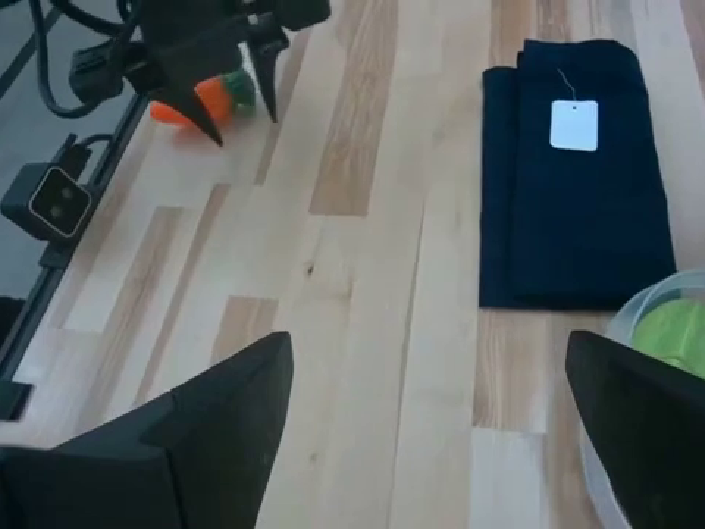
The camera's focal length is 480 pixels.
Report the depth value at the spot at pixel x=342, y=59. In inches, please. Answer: It's 18.1 in away.
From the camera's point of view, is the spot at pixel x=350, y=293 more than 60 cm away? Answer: nope
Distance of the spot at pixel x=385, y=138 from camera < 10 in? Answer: nope
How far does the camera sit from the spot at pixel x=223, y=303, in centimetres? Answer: 35.2 cm, roughly.
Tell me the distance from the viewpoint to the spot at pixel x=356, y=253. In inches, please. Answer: 13.9 in from the camera.
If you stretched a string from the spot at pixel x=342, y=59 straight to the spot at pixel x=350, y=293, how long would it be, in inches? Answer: My estimate is 9.8 in.
